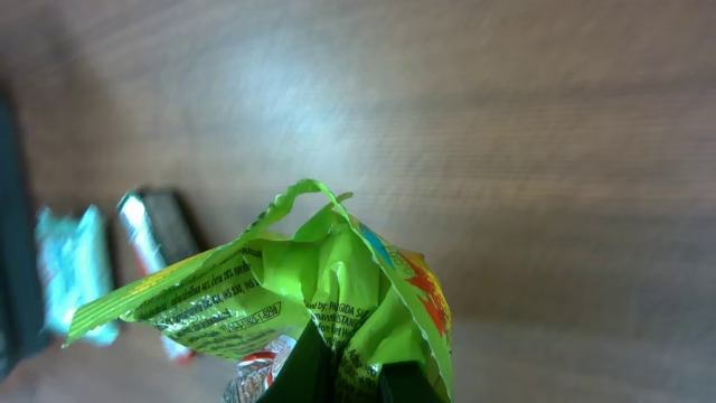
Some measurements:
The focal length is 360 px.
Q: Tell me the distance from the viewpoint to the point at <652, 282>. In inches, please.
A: I'd say 6.4 inches.
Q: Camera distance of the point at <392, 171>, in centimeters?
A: I'd estimate 21.1 centimeters.
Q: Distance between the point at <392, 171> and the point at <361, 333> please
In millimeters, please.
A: I'd say 146 millimeters.
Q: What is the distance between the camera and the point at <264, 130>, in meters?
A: It's about 0.249 meters away.
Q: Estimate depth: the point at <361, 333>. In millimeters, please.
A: Estimated at 73 millimeters.
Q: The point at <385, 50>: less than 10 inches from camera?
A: yes
